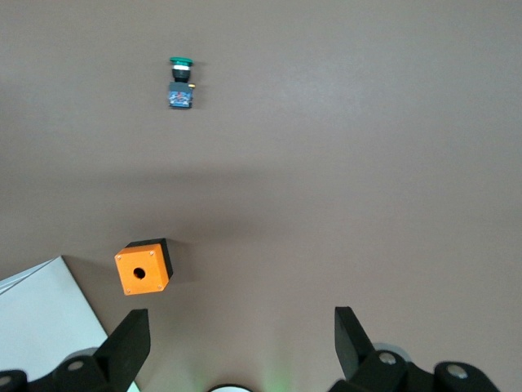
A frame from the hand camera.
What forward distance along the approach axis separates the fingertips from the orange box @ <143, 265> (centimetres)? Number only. 38.0
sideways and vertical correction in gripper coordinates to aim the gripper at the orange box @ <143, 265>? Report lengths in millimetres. 194 to the left, then 103 down
